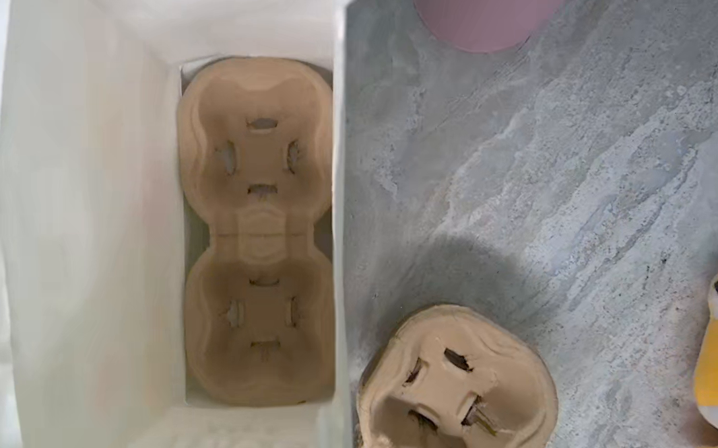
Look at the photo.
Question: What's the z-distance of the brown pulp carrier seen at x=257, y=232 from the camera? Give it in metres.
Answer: Maybe 0.306 m.

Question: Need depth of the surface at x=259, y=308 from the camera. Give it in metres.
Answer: Estimated at 0.327 m.

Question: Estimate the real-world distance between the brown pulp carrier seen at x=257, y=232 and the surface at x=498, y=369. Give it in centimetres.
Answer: Close to 17.8 cm.

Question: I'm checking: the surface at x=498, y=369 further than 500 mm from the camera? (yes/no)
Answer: no

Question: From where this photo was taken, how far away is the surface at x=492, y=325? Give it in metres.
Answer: Maybe 0.287 m.

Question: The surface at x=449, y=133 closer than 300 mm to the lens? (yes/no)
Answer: no

